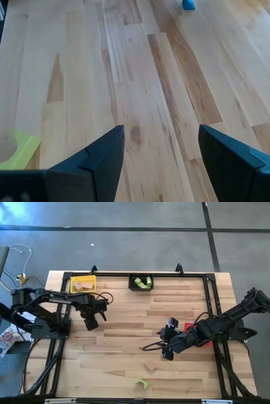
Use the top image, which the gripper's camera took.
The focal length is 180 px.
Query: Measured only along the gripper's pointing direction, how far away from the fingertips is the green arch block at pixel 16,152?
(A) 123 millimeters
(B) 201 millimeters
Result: A
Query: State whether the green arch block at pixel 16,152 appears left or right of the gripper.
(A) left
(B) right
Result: A
